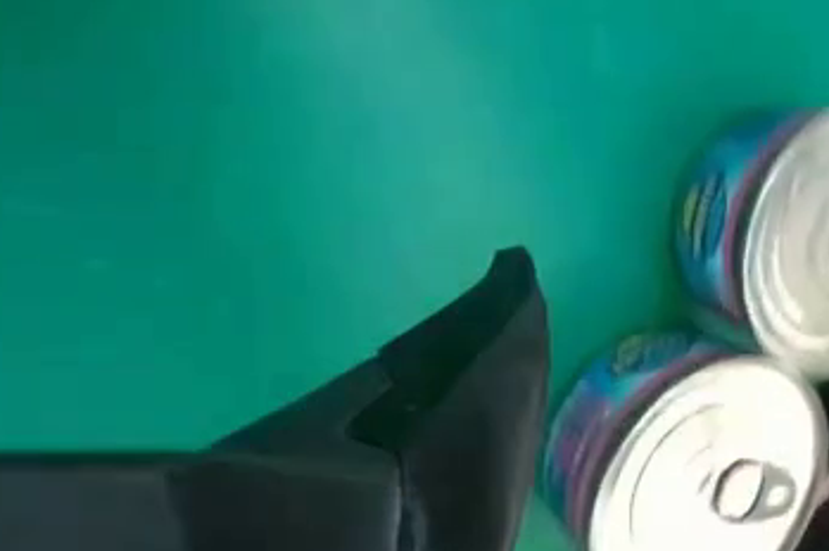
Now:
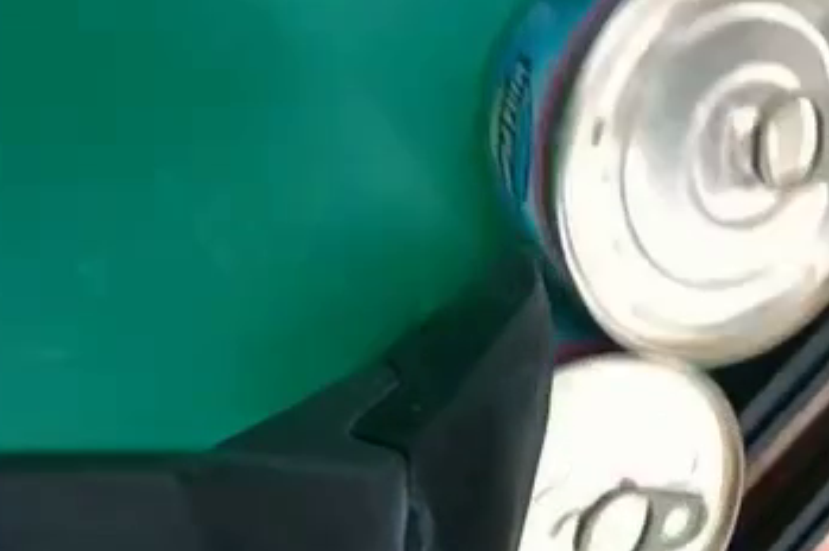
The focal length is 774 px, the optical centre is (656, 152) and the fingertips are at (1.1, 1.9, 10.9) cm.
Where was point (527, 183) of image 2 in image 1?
[716, 246]
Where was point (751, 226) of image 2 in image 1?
out of view
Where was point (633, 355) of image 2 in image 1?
[762, 360]
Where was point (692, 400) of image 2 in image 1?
[797, 400]
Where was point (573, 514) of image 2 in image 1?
[715, 473]
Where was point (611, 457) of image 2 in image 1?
[741, 429]
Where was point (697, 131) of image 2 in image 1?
[818, 226]
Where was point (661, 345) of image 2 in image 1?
[781, 355]
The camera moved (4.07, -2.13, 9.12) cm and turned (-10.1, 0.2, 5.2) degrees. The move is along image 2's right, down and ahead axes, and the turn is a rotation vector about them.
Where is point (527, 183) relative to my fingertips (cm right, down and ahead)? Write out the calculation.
Same point in image 1: (716, 246)
Lens distortion: small
With the camera's turn undone = (716, 246) rotated by (10.1, -0.2, -5.2) degrees = (715, 104)
Parallax in x = 715 - 527 = 188 px
Pixels from centre = 715 - 656 = 59 px
Depth = (focal length · move right - pixels from centre · move ahead) / parallax = (774 · 4.07 - 59 · 9.12) / 188 = (3150.18 - 538.08) / 188 = 2612.1 / 188 = 13.9 cm
Right of the camera = (x - centre x) · depth / focal length = (527 - 656) · 13.9 / 774 = -2.3 cm
Down from the camera = (y - centre y) · depth / focal length = (183 - 152) · 13.9 / 774 = 0.6 cm
Offset = (right, down, depth) - fingertips = (-2.3, 0.6, 13.9) - (1.1, 1.9, 10.9) = (-3.4, -1.3, 3.0) cm
Would the fingertips close on that exact spot? no
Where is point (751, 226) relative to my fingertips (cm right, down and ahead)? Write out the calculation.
Same point in image 1: out of view, so can't triangulate
Depth by eye ≈ 15.4 cm
Right of the camera = (x - centre x) · depth / focal length = (751 - 656) · 15.4 / 774 = 1.9 cm
Down from the camera = (y - centre y) · depth / focal length = (226 - 152) · 15.4 / 774 = 1.5 cm
Offset = (right, down, depth) - fingertips = (1.9, 1.5, 15.4) - (1.1, 1.9, 10.9) = (0.8, -0.4, 4.5) cm
Would the fingertips close on that exact spot? no
